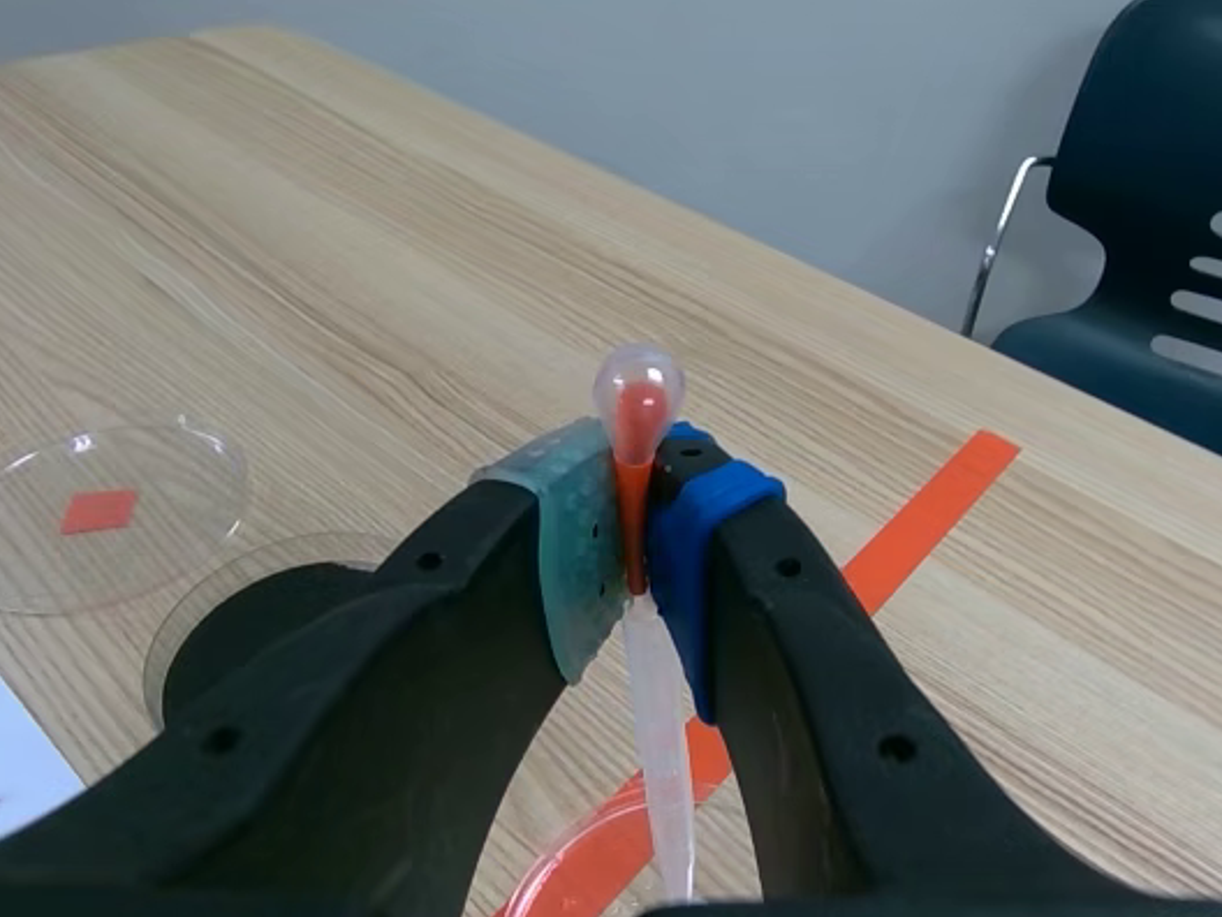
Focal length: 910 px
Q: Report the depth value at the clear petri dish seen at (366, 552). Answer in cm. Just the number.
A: 31.6
